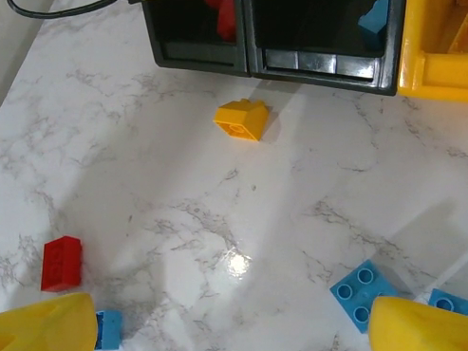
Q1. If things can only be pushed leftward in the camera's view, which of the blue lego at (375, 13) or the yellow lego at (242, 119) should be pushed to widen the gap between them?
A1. the yellow lego

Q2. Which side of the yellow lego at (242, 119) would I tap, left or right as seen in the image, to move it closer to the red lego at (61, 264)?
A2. right

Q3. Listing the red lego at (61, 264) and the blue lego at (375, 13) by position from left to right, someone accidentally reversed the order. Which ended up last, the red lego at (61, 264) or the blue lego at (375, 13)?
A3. the red lego

